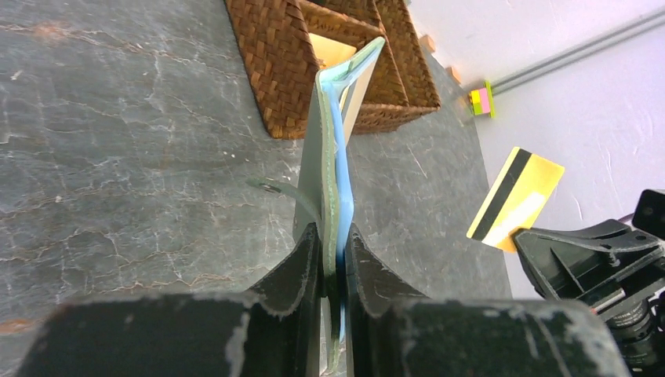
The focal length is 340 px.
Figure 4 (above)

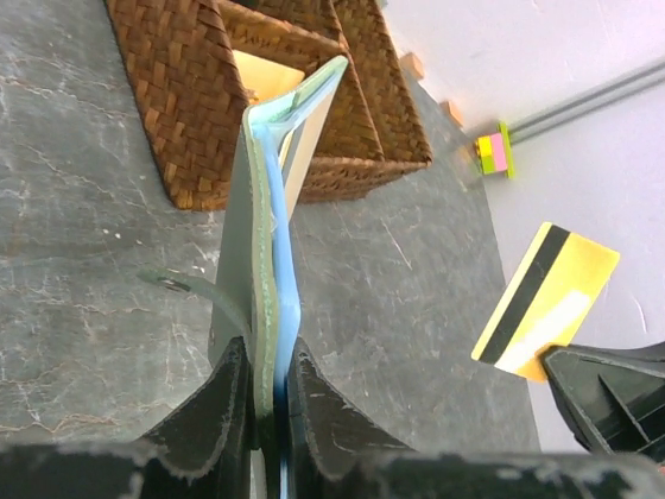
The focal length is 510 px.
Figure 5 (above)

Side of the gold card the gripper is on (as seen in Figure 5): left
